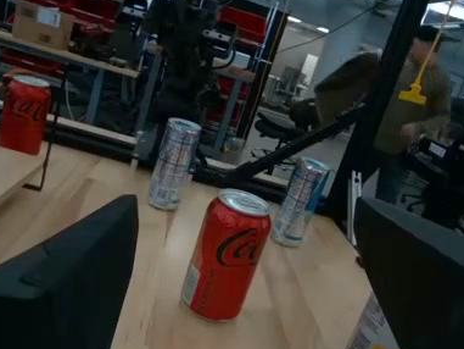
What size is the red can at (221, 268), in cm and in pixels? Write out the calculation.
True span ~ 12.9 cm
Edge pixels: (205, 318), (247, 193)
Span in the image = sqrt((247 - 205)**2 + (318 - 193)**2) = 132 px
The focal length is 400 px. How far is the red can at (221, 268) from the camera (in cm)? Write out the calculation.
Depth = focal length * true span / span in the image = 400 * 12.9 / 132 = 39.1 cm
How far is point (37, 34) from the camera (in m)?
2.90
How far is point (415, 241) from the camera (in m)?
0.08
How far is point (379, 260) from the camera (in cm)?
9.5
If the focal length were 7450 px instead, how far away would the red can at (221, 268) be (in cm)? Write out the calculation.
Depth = focal length * true span / span in the image = 7450 * 12.9 / 132 = 728.1 cm
